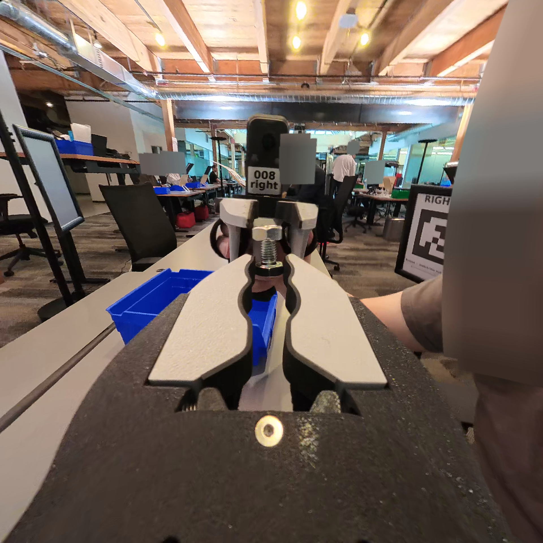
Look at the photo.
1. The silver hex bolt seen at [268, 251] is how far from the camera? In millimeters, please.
approximately 129mm
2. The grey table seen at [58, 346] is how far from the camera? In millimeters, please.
approximately 463mm
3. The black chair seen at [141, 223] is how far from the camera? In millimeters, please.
approximately 1373mm
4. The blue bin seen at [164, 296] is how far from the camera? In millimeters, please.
approximately 578mm
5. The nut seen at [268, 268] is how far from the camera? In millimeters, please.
approximately 130mm
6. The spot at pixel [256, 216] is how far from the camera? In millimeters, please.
approximately 200mm
